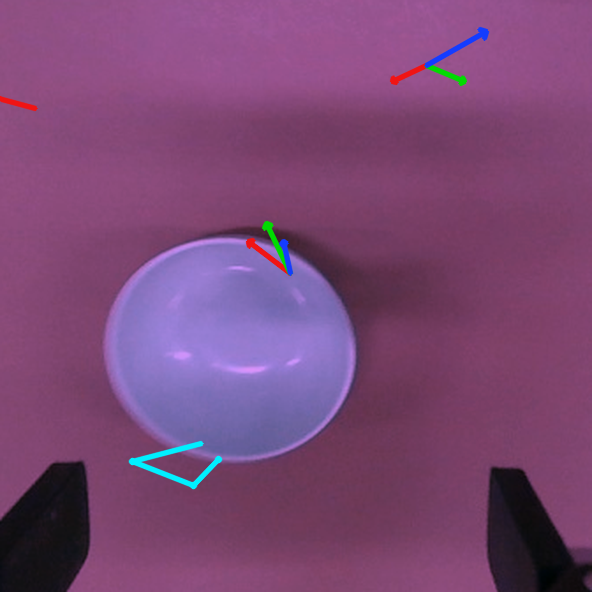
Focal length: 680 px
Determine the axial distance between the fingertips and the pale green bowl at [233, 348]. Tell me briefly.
Around 10.0 inches to go.
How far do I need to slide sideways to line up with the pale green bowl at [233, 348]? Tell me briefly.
From here, 2.0 inches to the left.
